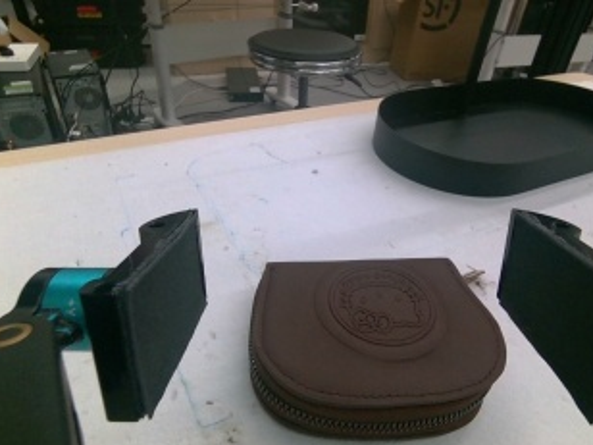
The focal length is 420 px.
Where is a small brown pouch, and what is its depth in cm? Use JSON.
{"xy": [380, 345], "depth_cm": 17.2}
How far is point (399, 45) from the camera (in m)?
2.698
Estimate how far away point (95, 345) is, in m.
0.068
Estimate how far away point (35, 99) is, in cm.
119.8
